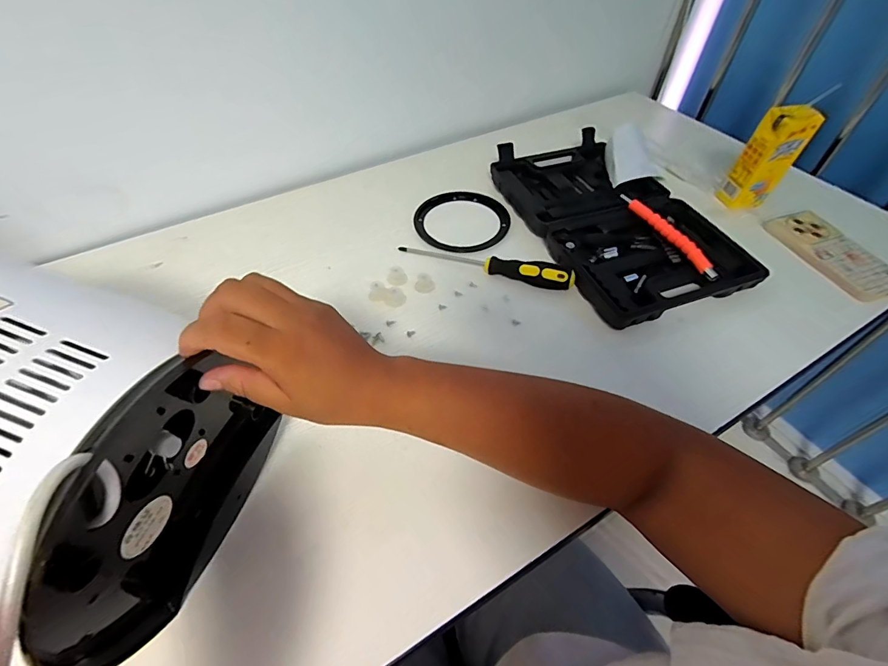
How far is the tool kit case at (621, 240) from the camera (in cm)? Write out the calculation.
Opposite edges: (499, 143), (693, 302)
Actual size parallel to the image plane ≈ 33.9 cm
Apparent size = √((693 - 499)² + (302 - 143)²) = 251 px
Focal length ≈ 430 px
Distance from the camera = focal length · actual size / apparent size = 430 · 33.9 / 251 = 58.1 cm
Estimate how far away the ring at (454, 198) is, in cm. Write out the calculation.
Opposite edges: (412, 222), (510, 222)
Actual size parallel to the image plane ≈ 13.7 cm
Apparent size = 510 - 412 = 98 px
Distance from the camera = focal length · actual size / apparent size = 430 · 13.7 / 98 = 60.1 cm
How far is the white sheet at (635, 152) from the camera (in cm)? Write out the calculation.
Opposite edges: (623, 125), (636, 179)
Actual size parallel to the image plane ≈ 8.3 cm
Apparent size = √((636 - 623)² + (179 - 125)²) = 56 px
Distance from the camera = focal length · actual size / apparent size = 430 · 8.3 / 56 = 63.7 cm
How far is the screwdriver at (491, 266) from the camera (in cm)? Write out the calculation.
Opposite edges: (397, 249), (575, 279)
Actual size parallel to the image plane ≈ 22.3 cm
Apparent size = √((575 - 397)² + (279 - 249)²) = 181 px
Distance from the camera = focal length · actual size / apparent size = 430 · 22.3 / 181 = 53.0 cm
